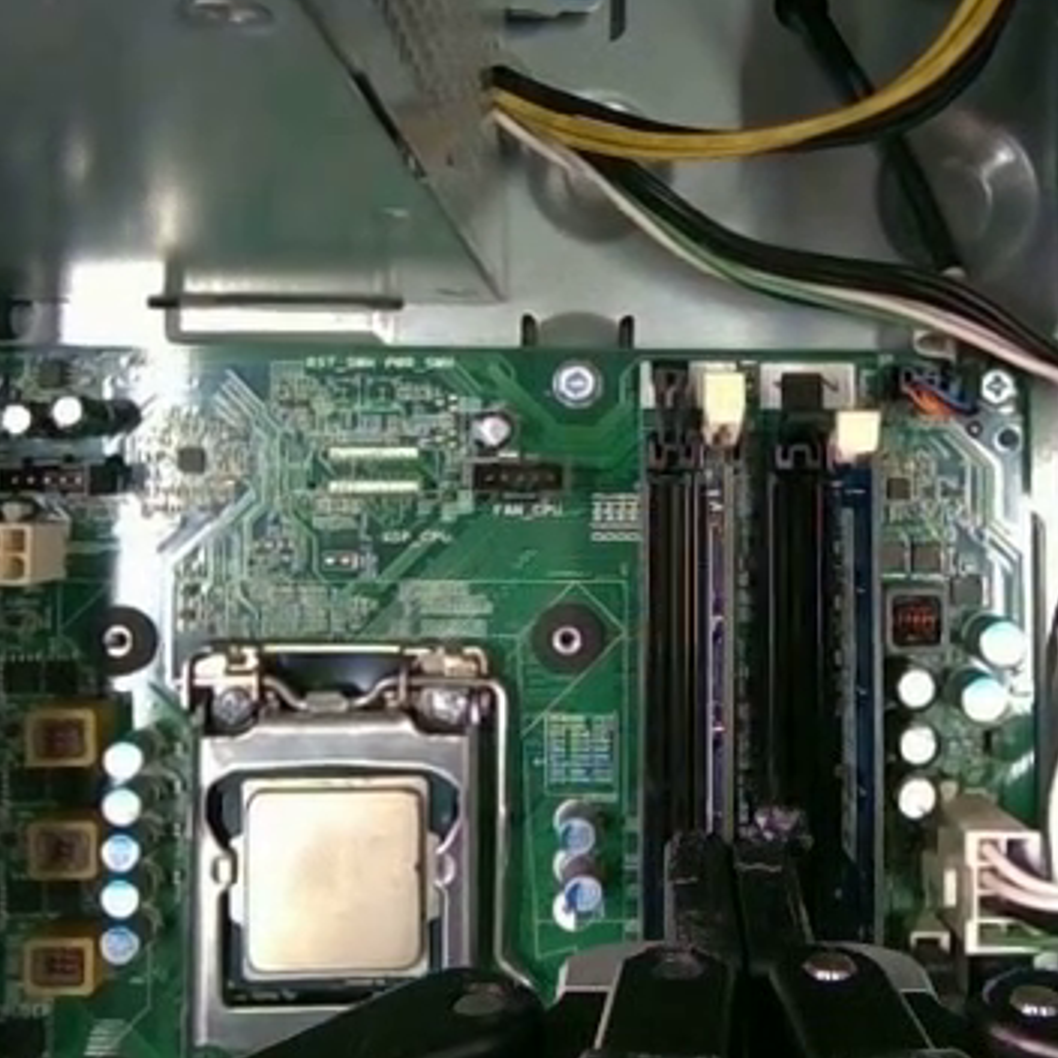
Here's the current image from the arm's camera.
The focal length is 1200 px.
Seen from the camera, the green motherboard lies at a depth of 198 mm.
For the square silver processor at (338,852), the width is 31 mm.
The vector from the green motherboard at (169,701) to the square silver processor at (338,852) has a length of 38 mm.
